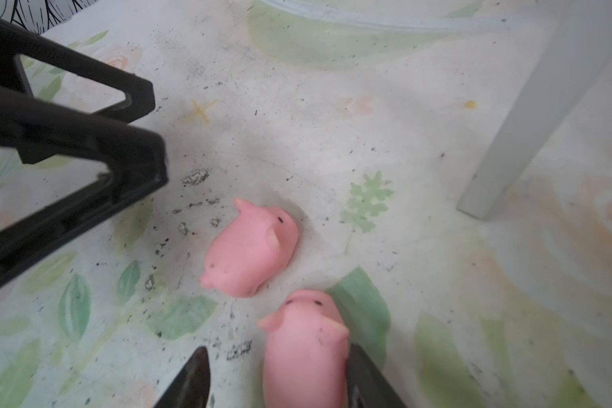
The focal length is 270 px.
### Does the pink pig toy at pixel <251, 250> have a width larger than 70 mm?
no

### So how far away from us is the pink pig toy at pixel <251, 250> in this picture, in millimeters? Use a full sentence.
The z-distance from the camera to the pink pig toy at pixel <251, 250> is 115 mm.

